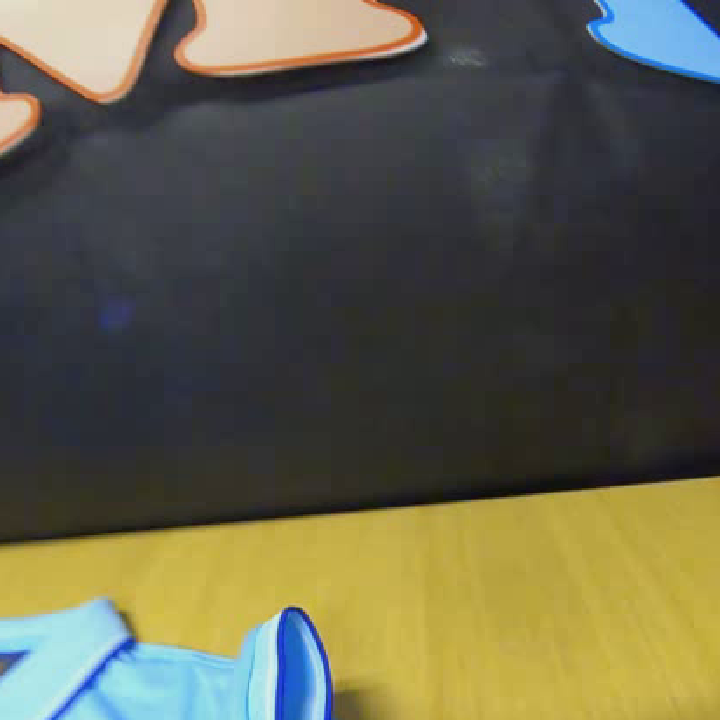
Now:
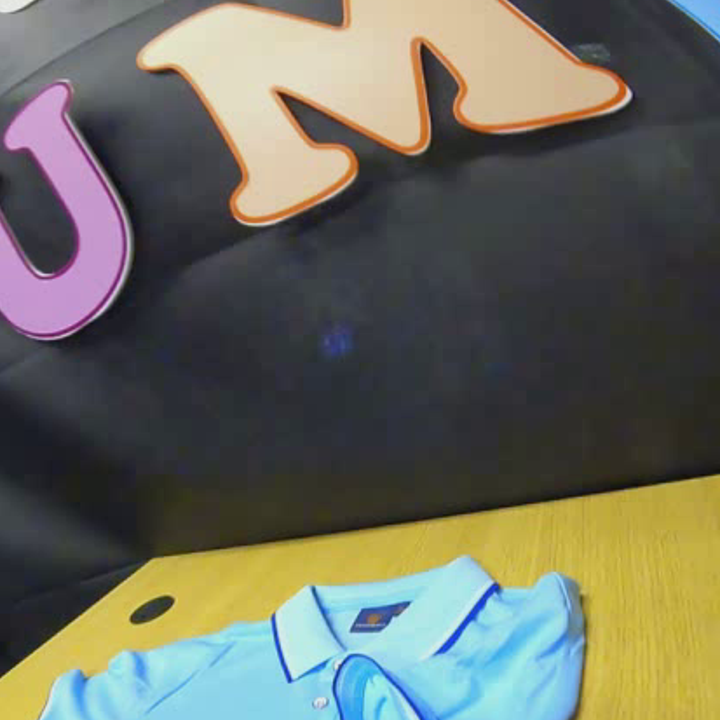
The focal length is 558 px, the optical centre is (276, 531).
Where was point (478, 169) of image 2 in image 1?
[186, 120]
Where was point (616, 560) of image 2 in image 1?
[286, 607]
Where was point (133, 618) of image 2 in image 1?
out of view
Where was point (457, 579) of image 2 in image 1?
[86, 627]
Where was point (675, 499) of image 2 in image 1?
[375, 533]
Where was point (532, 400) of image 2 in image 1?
[199, 403]
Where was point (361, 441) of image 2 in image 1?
[6, 445]
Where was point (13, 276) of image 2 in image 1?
out of view
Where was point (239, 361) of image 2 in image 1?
out of view
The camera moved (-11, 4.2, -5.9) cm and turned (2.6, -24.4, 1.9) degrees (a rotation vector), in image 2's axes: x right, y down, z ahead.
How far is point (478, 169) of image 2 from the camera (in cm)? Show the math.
Match in image 1: (186, 120)
Lens distortion: too large to triangulate
Depth by eye: about 31.5 cm
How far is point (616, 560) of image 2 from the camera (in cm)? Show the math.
Match in image 1: (286, 607)
Lens distortion: too large to triangulate
Depth by eye: about 33.7 cm
